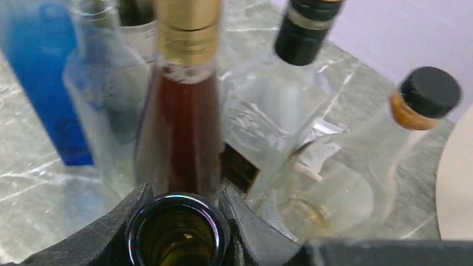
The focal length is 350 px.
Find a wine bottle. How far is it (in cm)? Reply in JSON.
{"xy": [277, 89], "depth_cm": 23.6}
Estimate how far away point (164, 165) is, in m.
0.228
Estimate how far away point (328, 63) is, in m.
0.539
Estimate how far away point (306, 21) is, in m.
0.191
